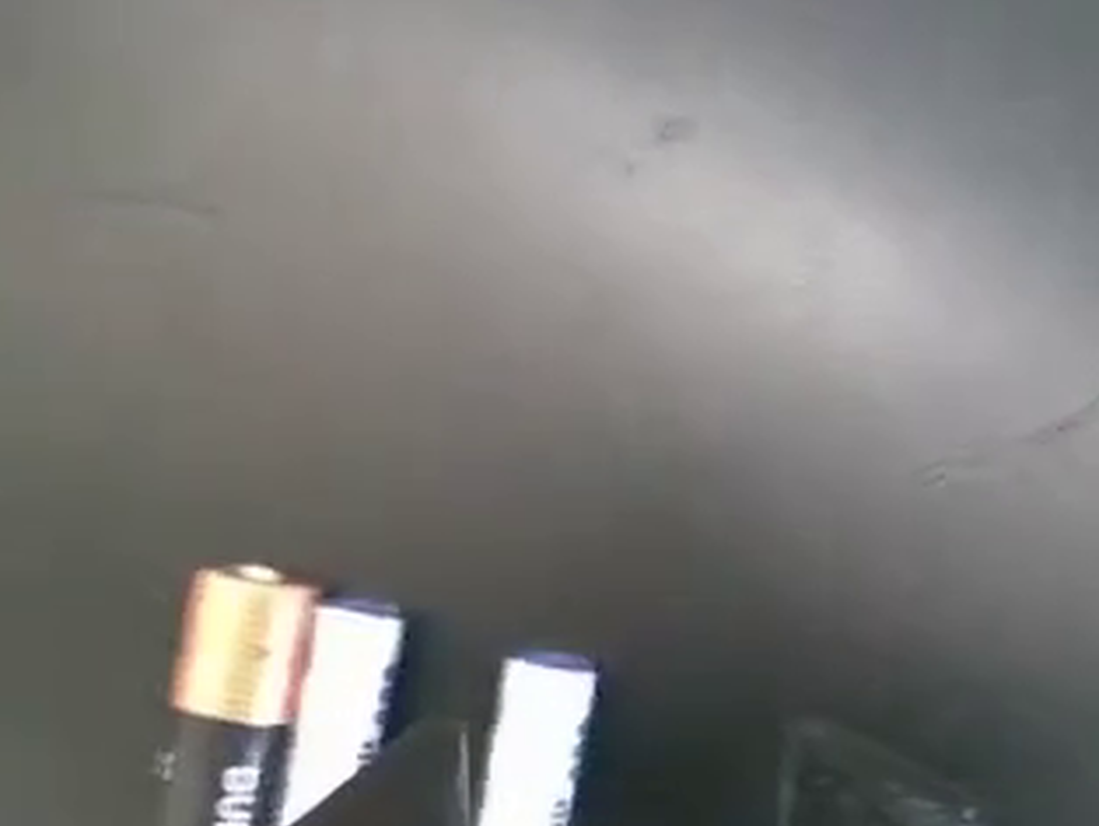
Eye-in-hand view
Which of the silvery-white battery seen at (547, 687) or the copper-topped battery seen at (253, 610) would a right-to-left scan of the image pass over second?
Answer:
the copper-topped battery
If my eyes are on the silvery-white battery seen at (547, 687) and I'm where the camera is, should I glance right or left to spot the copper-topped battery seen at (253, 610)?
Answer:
left
